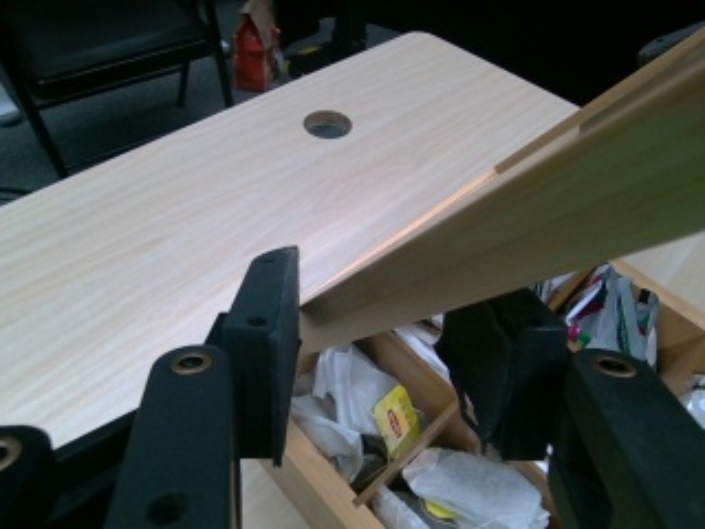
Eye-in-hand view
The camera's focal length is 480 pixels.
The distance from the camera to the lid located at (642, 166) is 2 in.
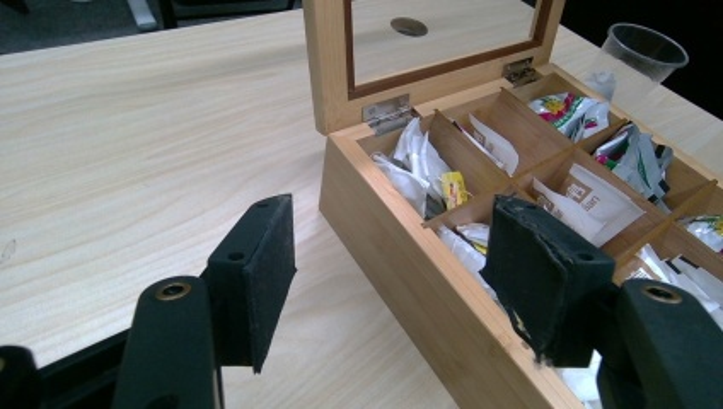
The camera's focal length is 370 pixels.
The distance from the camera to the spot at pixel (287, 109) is 13 in.
